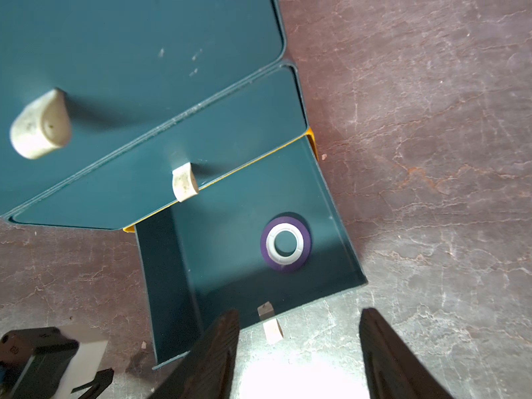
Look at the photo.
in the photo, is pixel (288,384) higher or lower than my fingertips Pixel (288,384) is lower in the photo.
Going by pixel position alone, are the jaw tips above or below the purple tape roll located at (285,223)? In the picture, the jaw tips are below the purple tape roll located at (285,223).
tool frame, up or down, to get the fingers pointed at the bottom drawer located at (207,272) The gripper should go down.
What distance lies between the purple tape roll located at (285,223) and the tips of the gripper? Estimated at 148 mm.
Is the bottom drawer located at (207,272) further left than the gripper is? yes
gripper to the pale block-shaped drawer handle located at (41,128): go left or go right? Left!
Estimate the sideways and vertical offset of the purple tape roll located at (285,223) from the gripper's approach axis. Move 13 mm left and 45 mm down.
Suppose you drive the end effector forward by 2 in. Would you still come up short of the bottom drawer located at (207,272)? yes
